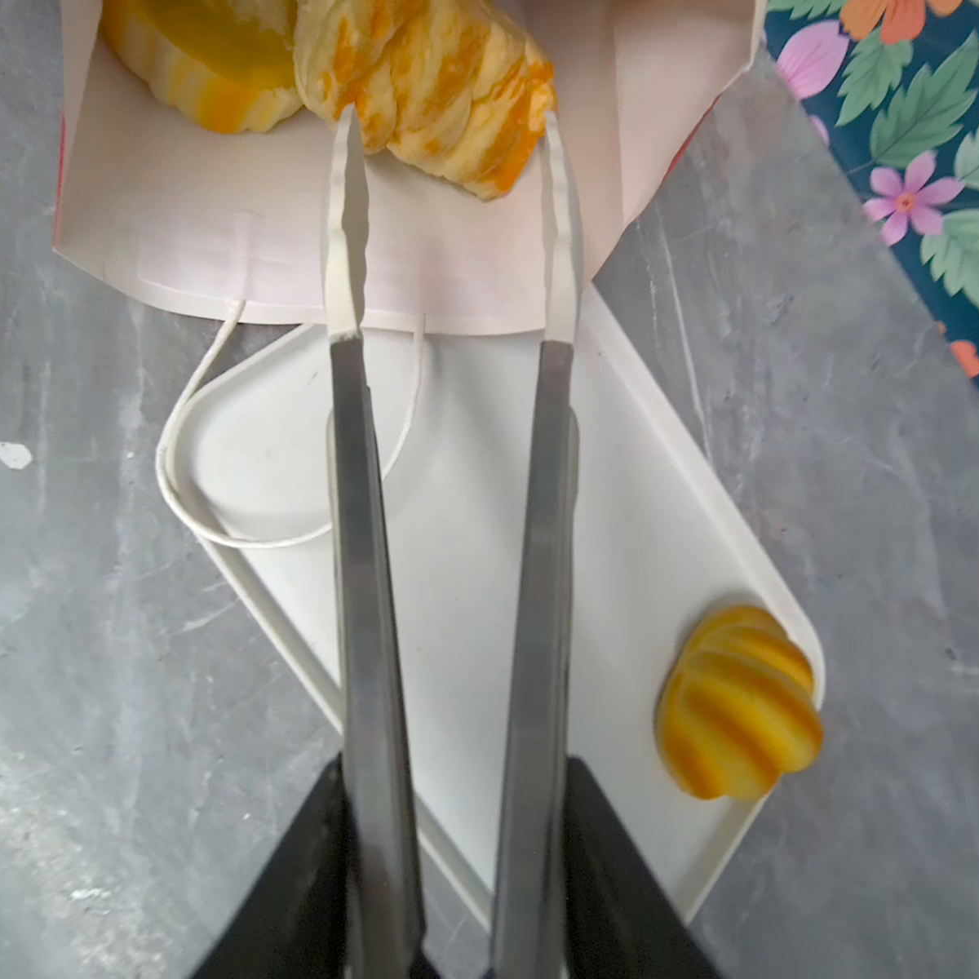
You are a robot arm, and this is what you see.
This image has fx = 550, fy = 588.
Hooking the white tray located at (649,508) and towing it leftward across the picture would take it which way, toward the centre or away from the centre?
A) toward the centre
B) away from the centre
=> A)
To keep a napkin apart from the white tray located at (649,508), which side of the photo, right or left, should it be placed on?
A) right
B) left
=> B)
